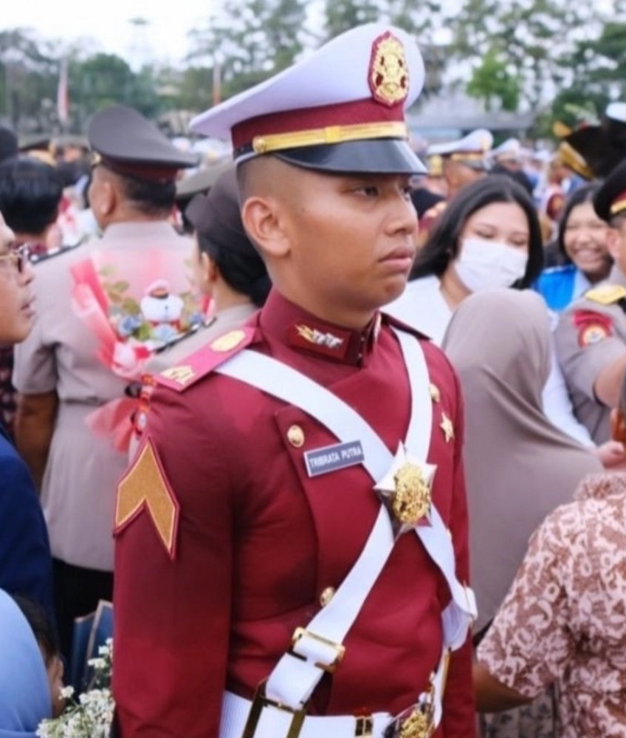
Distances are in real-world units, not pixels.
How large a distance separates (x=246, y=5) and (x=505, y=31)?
16.7 m

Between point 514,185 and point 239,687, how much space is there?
7.54ft

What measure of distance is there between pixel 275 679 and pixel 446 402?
1.89ft

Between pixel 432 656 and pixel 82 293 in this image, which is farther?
pixel 82 293

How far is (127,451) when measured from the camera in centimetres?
316

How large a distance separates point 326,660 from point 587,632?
0.64 metres

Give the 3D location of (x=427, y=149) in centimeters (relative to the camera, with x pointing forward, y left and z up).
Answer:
(1181, -128, 244)

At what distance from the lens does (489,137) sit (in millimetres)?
10116

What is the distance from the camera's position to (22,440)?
3.48 meters

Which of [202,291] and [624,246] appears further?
[624,246]

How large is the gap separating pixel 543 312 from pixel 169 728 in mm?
1577

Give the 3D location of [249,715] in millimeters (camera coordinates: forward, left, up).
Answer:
(1654, 100, -540)

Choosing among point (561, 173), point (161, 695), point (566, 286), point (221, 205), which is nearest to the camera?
point (161, 695)

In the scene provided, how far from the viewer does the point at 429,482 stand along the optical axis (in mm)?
1703

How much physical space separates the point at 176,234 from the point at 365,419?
1990mm

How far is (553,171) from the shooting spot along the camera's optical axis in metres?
13.1

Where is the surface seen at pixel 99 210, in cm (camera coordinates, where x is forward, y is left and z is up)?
(353, 71, 53)

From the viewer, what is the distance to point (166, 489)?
5.14 ft

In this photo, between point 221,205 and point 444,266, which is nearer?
point 221,205

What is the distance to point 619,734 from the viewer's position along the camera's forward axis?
2027 millimetres

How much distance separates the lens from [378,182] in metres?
1.61

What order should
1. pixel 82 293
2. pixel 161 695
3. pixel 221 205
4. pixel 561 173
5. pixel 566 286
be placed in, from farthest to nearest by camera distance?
pixel 561 173 → pixel 566 286 → pixel 82 293 → pixel 221 205 → pixel 161 695

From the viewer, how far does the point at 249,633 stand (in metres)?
1.65
